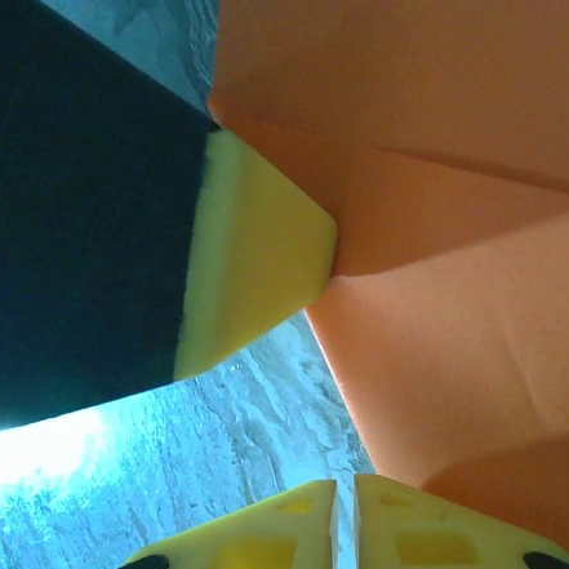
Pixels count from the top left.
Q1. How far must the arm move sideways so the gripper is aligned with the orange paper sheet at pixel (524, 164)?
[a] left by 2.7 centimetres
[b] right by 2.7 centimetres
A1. [b]

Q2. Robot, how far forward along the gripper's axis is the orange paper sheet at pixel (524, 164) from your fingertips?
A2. 1.0 centimetres.

